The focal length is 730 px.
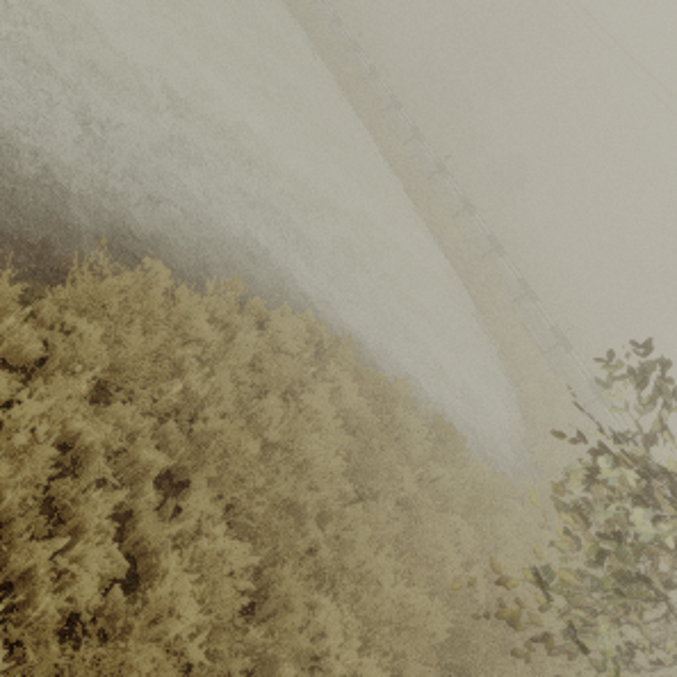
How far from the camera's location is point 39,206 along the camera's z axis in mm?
6734

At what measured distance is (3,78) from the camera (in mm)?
7467

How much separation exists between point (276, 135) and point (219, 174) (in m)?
5.38

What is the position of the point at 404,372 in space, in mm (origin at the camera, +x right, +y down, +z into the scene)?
(1082, 480, 13535)

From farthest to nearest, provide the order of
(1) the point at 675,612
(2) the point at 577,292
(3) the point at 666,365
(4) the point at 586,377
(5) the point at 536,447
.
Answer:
(2) the point at 577,292, (4) the point at 586,377, (5) the point at 536,447, (3) the point at 666,365, (1) the point at 675,612

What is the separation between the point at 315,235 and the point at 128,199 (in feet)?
19.9

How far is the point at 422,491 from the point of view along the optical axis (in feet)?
34.0

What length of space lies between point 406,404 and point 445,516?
4.68ft

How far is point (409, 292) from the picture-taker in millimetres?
17870

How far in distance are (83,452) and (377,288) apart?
10.6 meters

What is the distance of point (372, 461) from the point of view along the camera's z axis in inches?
354

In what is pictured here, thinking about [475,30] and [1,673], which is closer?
[1,673]

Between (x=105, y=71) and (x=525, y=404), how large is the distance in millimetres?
13753

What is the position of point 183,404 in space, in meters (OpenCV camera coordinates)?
(-1.46, 0.57, 6.87)

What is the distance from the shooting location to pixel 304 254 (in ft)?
41.9

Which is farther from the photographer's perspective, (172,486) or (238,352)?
(238,352)

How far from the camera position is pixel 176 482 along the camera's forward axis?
20.6ft

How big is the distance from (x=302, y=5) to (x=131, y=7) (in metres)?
18.4

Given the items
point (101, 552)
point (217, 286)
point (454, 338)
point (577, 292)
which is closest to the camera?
point (101, 552)

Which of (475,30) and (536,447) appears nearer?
(536,447)

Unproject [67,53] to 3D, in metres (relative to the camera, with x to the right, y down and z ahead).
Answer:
(-3.80, -3.97, 9.29)
